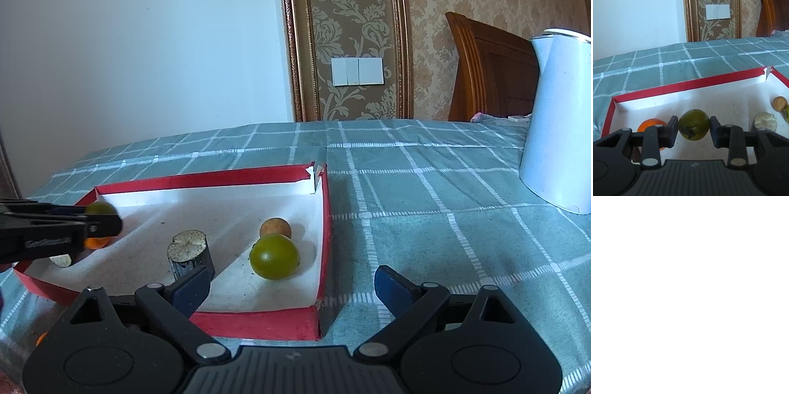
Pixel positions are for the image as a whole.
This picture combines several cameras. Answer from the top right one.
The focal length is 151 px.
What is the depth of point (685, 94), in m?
0.265
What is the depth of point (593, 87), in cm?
33.2
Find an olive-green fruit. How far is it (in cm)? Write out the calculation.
Location: (694, 124)
Endpoints: (682, 136), (706, 113)
Apparent size = √((706 - 682)² + (136 - 113)²) = 33 px
True size ≈ 3.2 cm
Depth = focal length · true size / apparent size = 151 · 3.2 / 33 = 14.6 cm
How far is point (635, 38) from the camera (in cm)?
72.6
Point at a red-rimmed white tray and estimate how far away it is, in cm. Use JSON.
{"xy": [678, 87], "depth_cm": 26.0}
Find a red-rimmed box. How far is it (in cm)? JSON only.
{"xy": [690, 85], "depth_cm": 26.4}
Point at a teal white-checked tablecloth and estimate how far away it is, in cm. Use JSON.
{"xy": [638, 74], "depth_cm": 37.3}
